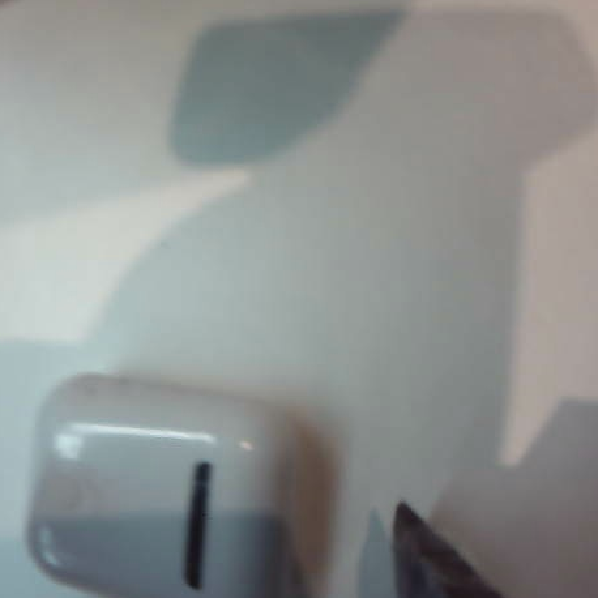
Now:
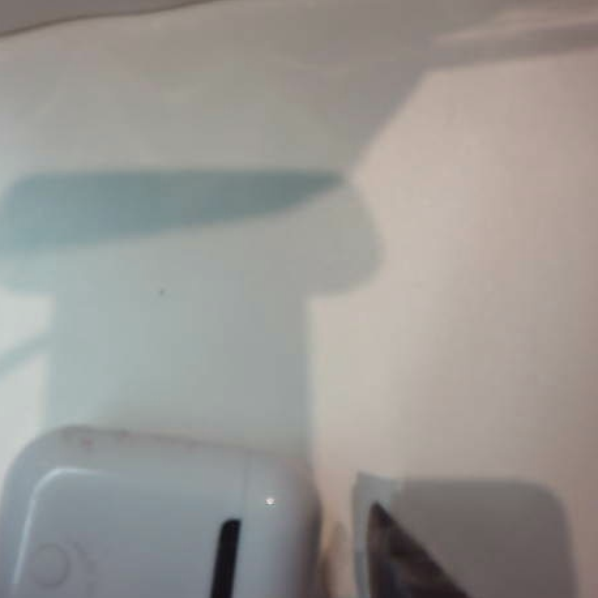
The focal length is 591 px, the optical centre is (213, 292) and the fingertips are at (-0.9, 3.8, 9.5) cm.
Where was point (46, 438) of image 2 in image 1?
[63, 384]
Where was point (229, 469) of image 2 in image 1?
[206, 412]
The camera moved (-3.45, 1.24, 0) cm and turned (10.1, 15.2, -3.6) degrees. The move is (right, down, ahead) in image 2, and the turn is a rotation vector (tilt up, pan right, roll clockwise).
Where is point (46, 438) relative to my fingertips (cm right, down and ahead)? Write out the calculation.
Match in image 1: (63, 384)
Lens distortion: small
Without the rotation = (63, 384) rotated by (-10.1, -15.2, 3.6) degrees = (-143, 496)
Parallax in x = -143 − 46 = -189 px
Pixels from centre = -143 − 213 = -356 px
Depth = (focal length × move right − pixels from centre × move ahead) / parallax = (591 × (-3.45) − (-356) × 0) / (-189) = (-2038.95 − 0) / (-189) = -2038.95 / (-189) = 10.8 cm
Right of the camera = (x − centre x) × depth / focal length = (46 − 213) × 10.8 / 591 = -3.1 cm
Down from the camera = (y − centre y) × depth / focal length = (438 − 292) × 10.8 / 591 = 2.7 cm
Offset = (right, down, depth) − fingertips = (-3.1, 2.7, 10.8) − (-0.9, 3.8, 9.5) = (-2.2, -1.1, 1.3) cm
Would the fingertips close on that exact spot? no
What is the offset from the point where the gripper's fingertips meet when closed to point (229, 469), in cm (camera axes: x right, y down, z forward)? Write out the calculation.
Match in image 1: (206, 412)
Lens distortion: small
Without the rotation = (206, 412) rotated by (-10.1, -15.2, 3.6) degrees = (28, 528)
Parallax in x = 28 − 229 = -201 px
Pixels from centre = 28 − 213 = -185 px
Depth = (focal length × move right − pixels from centre × move ahead) / parallax = (591 × (-3.45) − (-185) × 0) / (-201) = (-2038.95 − 0) / (-201) = -2038.95 / (-201) = 10.1 cm
Right of the camera = (x − centre x) × depth / focal length = (229 − 213) × 10.1 / 591 = 0.3 cm
Down from the camera = (y − centre y) × depth / focal length = (469 − 292) × 10.1 / 591 = 3.0 cm
Offset = (right, down, depth) − fingertips = (0.3, 3.0, 10.1) − (-0.9, 3.8, 9.5) = (1.2, -0.8, 0.6) cm
Would the fingertips close on that exact spot? maybe
